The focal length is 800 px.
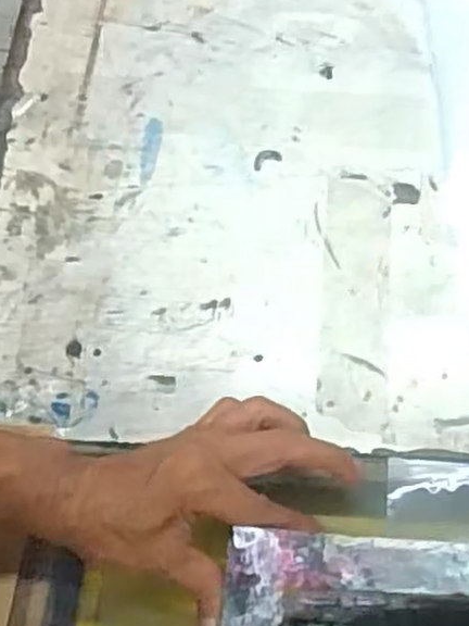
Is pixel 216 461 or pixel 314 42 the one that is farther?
pixel 314 42

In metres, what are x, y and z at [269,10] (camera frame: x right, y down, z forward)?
(0.028, -0.235, 0.619)

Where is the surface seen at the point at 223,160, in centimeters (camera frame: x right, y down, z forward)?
(-0.7, -10.9, 57.4)

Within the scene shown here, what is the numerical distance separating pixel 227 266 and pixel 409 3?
0.260 metres

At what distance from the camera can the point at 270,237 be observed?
0.547 metres

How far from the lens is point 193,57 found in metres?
0.611

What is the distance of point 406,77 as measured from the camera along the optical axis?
1.915ft

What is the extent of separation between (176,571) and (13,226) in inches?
10.33

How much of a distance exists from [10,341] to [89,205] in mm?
108

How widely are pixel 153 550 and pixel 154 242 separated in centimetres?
21.4

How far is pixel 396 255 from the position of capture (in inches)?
21.08

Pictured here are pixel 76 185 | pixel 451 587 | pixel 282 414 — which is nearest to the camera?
pixel 451 587

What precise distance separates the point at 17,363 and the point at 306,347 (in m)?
0.183

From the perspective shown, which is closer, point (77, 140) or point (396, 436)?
point (396, 436)

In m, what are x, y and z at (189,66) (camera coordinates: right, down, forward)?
(-0.033, -0.185, 0.607)

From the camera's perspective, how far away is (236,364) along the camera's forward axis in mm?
513

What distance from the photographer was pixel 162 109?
597mm

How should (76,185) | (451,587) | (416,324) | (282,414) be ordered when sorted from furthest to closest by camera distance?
(76,185) → (416,324) → (282,414) → (451,587)

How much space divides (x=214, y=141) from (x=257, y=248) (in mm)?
91

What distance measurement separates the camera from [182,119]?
0.589 metres

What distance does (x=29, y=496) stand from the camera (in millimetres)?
429

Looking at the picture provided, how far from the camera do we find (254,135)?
578mm

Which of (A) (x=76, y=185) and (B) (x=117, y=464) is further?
(A) (x=76, y=185)
